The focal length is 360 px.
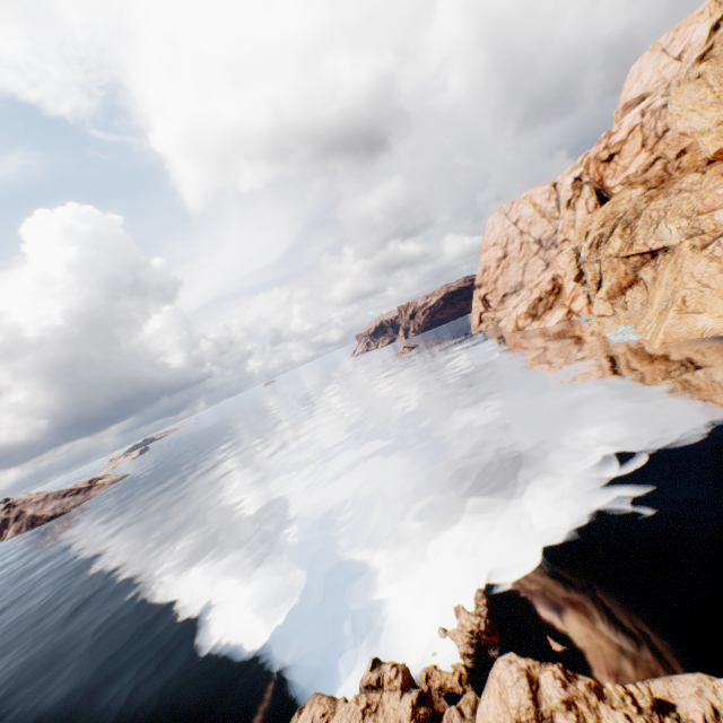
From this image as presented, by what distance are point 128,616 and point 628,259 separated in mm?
61481

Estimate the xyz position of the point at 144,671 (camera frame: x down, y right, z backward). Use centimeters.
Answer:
(1836, -1288, -2141)

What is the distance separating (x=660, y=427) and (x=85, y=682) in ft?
129

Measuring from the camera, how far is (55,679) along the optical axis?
24625 mm

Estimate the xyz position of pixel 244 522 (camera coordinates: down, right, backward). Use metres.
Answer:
(16.50, -11.99, -37.06)

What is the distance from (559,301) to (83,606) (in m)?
76.4

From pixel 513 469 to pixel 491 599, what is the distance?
420 inches

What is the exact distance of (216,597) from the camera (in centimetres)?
2581

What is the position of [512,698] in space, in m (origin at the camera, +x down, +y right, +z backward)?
(8.99, 4.02, -9.64)

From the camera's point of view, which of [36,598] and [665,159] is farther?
[665,159]

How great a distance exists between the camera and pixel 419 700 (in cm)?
1254

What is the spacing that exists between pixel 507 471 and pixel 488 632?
12.6m

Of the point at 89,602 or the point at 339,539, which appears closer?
the point at 339,539

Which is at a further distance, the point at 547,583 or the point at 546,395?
the point at 546,395

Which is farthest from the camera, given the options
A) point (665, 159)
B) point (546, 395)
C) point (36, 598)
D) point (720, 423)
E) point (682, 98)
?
point (665, 159)

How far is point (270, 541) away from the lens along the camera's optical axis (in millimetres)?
30375

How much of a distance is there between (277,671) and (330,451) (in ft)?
101

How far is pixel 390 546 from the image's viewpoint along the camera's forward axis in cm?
2264

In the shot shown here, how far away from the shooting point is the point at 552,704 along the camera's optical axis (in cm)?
920

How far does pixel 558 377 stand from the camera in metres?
37.7

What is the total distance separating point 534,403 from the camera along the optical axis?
1340 inches

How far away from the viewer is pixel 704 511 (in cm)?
1552

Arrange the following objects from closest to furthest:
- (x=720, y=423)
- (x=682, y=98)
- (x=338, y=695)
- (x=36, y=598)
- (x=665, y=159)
(x=338, y=695)
(x=720, y=423)
(x=682, y=98)
(x=36, y=598)
(x=665, y=159)
